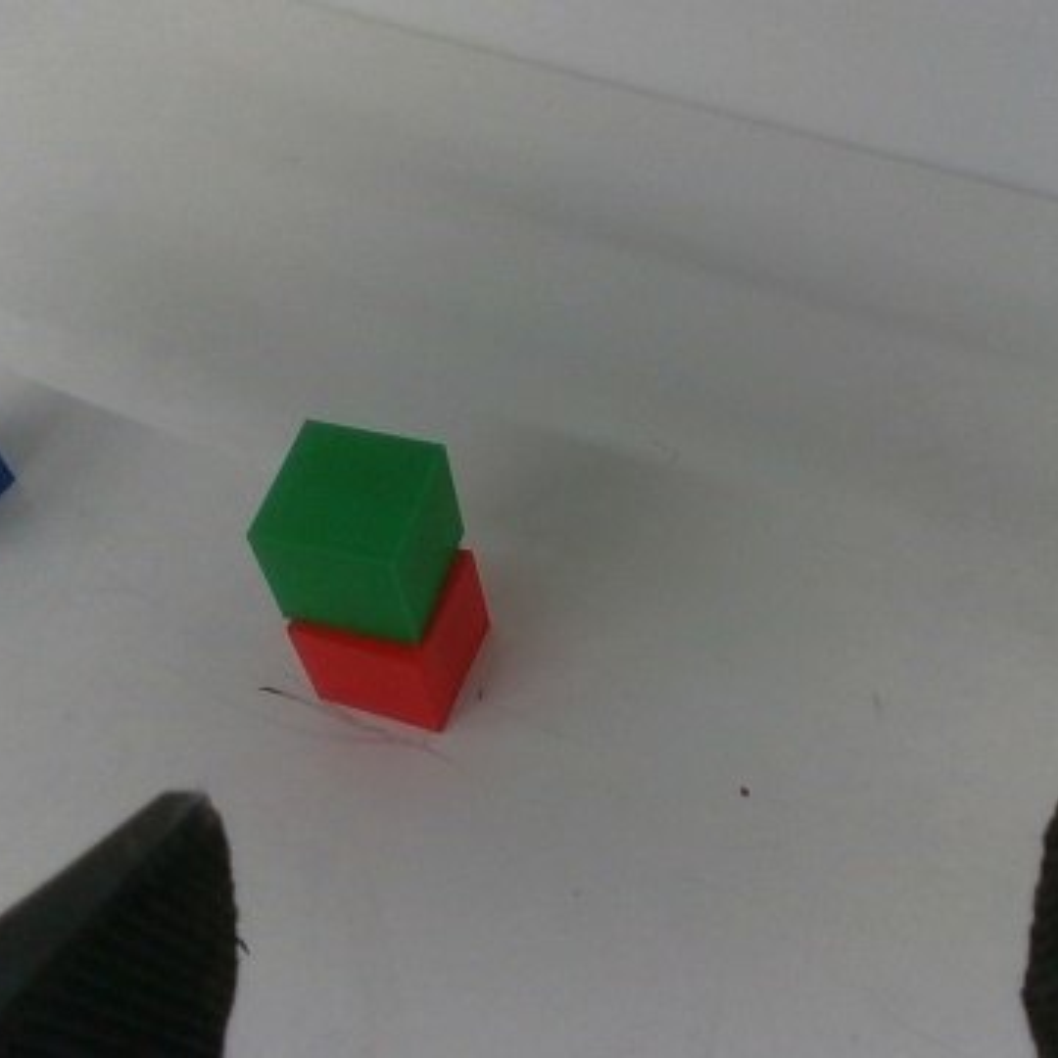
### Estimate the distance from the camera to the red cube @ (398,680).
0.457 meters

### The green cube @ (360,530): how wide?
0.066 meters

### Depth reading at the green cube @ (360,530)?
0.409 meters

